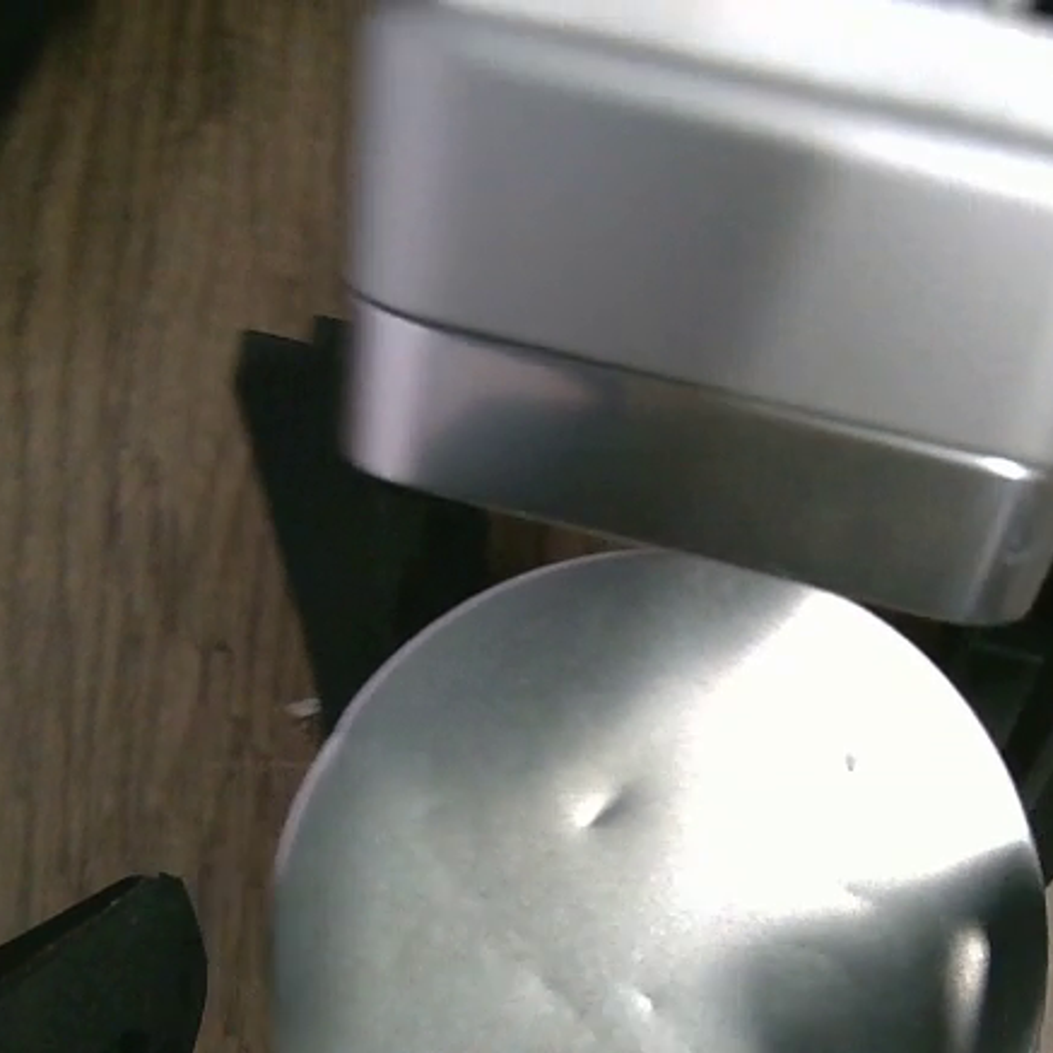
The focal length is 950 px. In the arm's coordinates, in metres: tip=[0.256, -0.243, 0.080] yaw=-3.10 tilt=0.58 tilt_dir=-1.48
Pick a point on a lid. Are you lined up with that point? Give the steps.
Lid: pixel (659, 880)
Going straight down, the gripper lands at: (637, 930)
Offset right in the image ≈ 0.002 m
Offset up in the image ≈ 0.005 m
Image right, in the arm's axes = (cos(yaw), sin(yaw)) = (cos(-3.10), sin(-3.10)) = (-0.999, -0.042)
Image up, in the arm's axes = (-sin(yaw), cos(yaw)) = (0.042, -0.999)
Move = offset right · image right + offset up · image up = 0.002 · (-0.999, -0.042) + 0.005 · (0.042, -0.999) = (-0.002, -0.005) m
Target = tip + move = (0.256, -0.243) + (-0.002, -0.005) = (0.254, -0.248) m
Distance to move = √((-0.002)² + (-0.005)²) = 0.005 m
Lined up (within 0.02 m)? 0.005 < 0.02, so yes
